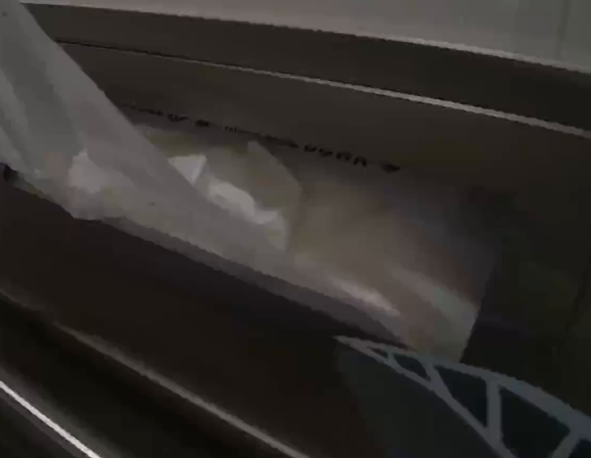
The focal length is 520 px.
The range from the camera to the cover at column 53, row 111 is 0.24 m.
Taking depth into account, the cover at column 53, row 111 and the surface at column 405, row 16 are 0.18 m apart.
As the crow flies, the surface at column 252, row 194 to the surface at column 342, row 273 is 0.06 m.
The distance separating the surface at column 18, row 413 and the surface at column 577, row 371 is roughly 0.27 m.
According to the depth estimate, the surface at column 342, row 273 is 0.26 m from the camera.
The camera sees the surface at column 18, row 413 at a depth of 0.25 m.
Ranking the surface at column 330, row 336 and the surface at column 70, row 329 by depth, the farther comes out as the surface at column 70, row 329.
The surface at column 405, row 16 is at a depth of 0.26 m.
